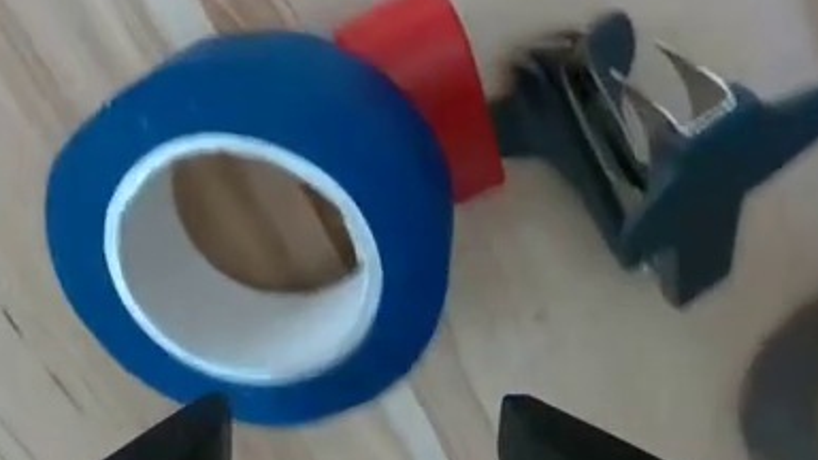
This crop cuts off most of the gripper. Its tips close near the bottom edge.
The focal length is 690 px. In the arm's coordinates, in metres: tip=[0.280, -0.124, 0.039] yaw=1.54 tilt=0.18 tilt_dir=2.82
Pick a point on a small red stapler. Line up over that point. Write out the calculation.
Small red stapler: pixel (433, 79)
Going straight down, the gripper lands at: (366, 422)
Gap right in the image ≈ 0.011 m
Gap up in the image ≈ 0.056 m
Image right, in the arm's axes = (cos(yaw), sin(yaw)) = (cos(1.54), sin(1.54)) = (0.031, 1.000)
Image up, in the arm's axes = (-sin(yaw), cos(yaw)) = (-1.000, 0.031)
Move = gap right · image right + gap up · image up = 0.011 · (0.031, 1.000) + 0.056 · (-1.000, 0.031) = (-0.056, 0.013) m
Target = tip + move = (0.280, -0.124) + (-0.056, 0.013) = (0.224, -0.111) m
Distance to move = √((-0.056)² + 0.013²) = 0.057 m
Lined up to begin with (within 0.02 m)? 0.057 ≥ 0.02, so no
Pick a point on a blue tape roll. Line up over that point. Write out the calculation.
Blue tape roll: pixel (246, 231)
Going straight down, the gripper lands at: (366, 422)
Gap right in the image ≈ -0.022 m
Gap up in the image ≈ 0.030 m
Image right, in the arm's axes = (cos(yaw), sin(yaw)) = (cos(1.54), sin(1.54)) = (0.031, 1.000)
Image up, in the arm's axes = (-sin(yaw), cos(yaw)) = (-1.000, 0.031)
Move = gap right · image right + gap up · image up = -0.022 · (0.031, 1.000) + 0.030 · (-1.000, 0.031) = (-0.031, -0.021) m
Target = tip + move = (0.280, -0.124) + (-0.031, -0.021) = (0.249, -0.145) m
Distance to move = √((-0.031)² + (-0.021)²) = 0.037 m
Lined up to begin with (within 0.02 m)? 0.037 ≥ 0.02, so no
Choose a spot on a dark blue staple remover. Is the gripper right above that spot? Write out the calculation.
Dark blue staple remover: pixel (667, 143)
Going straight down, the gripper lands at: (366, 422)
Gap right in the image ≈ 0.042 m
Gap up in the image ≈ 0.045 m
Image right, in the arm's axes = (cos(yaw), sin(yaw)) = (cos(1.54), sin(1.54)) = (0.031, 1.000)
Image up, in the arm's axes = (-sin(yaw), cos(yaw)) = (-1.000, 0.031)
Move = gap right · image right + gap up · image up = 0.042 · (0.031, 1.000) + 0.045 · (-1.000, 0.031) = (-0.044, 0.043) m
Target = tip + move = (0.280, -0.124) + (-0.044, 0.043) = (0.236, -0.081) m
Distance to move = √((-0.044)² + 0.043²) = 0.062 m
Lined up (within 0.02 m)? 0.062 ≥ 0.02, so no
